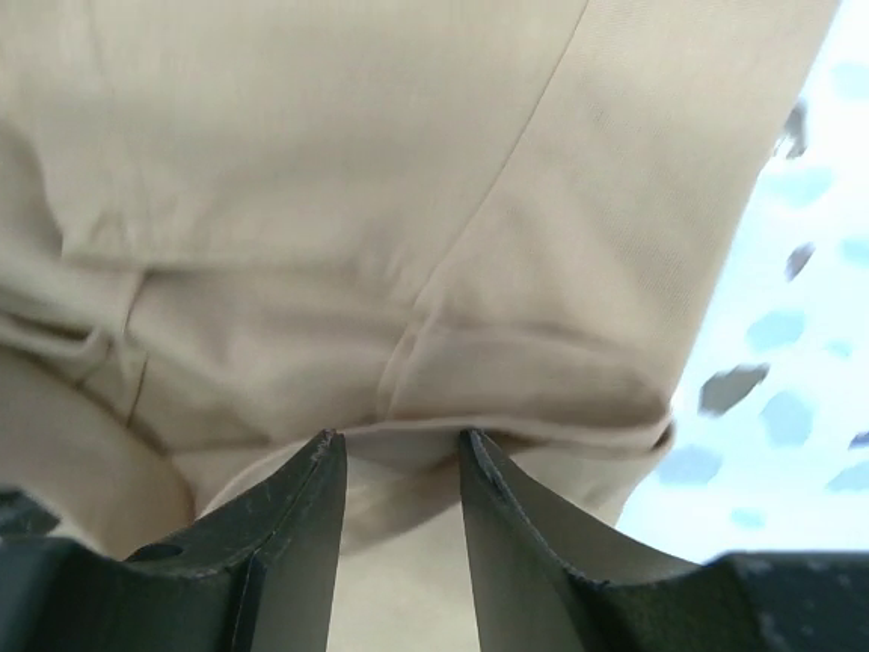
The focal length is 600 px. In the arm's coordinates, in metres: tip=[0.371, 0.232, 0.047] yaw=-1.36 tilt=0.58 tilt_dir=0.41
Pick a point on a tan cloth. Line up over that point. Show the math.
Tan cloth: pixel (221, 230)
Where the gripper would land: (408, 419)
Error right in the image ≈ -0.052 m
Error up in the image ≈ 0.050 m
Image right, in the arm's axes = (cos(yaw), sin(yaw)) = (cos(-1.36), sin(-1.36)) = (0.209, -0.978)
Image up, in the arm's axes = (-sin(yaw), cos(yaw)) = (0.978, 0.209)
Move = error right × image right + error up × image up = -0.052 × (0.209, -0.978) + 0.050 × (0.978, 0.209) = (0.038, 0.061) m
New position = tip + move = (0.371, 0.232) + (0.038, 0.061) = (0.409, 0.293) m
Length of the move = √(0.038² + 0.061²) = 0.072 m
Lined up to begin with (within 0.02 m)? 0.072 ≥ 0.02, so no
